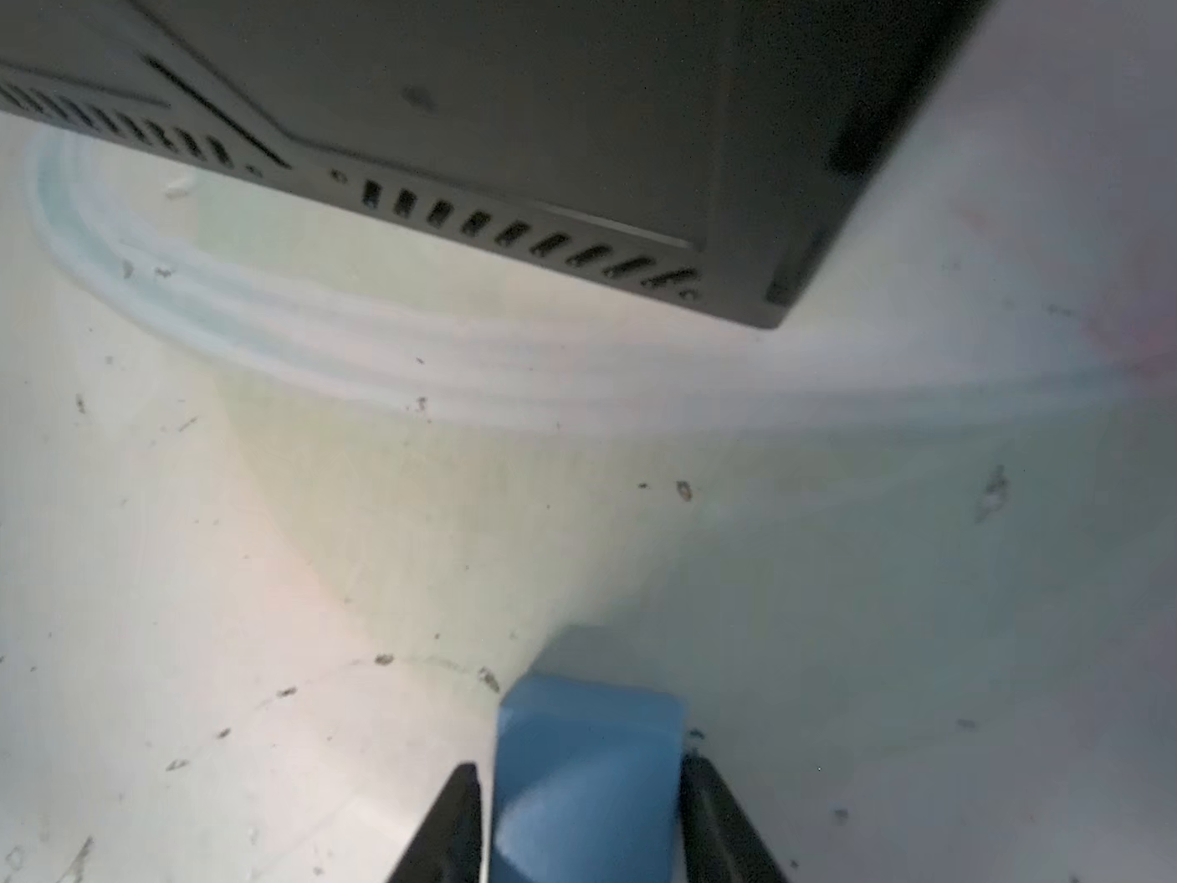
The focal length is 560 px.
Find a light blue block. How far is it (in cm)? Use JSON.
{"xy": [590, 742], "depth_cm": 8.3}
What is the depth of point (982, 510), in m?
0.090
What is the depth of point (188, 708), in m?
0.119
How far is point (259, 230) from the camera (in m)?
0.117
